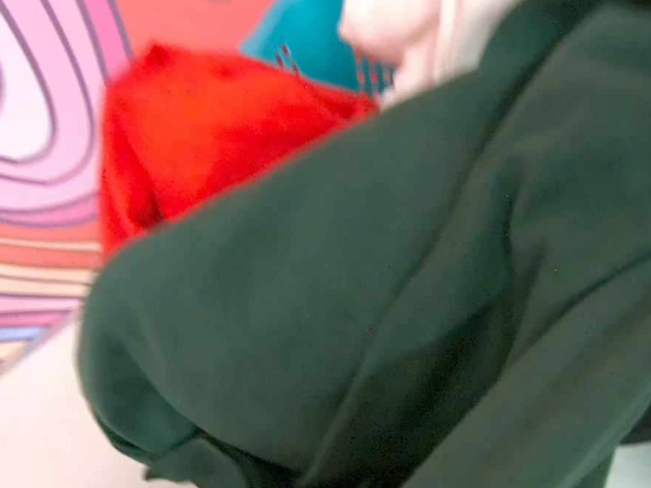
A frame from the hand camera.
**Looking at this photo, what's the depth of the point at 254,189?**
It's about 6.9in away.

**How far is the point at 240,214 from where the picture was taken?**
Looks like 6.8in.

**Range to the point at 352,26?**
It's 11.2in away.

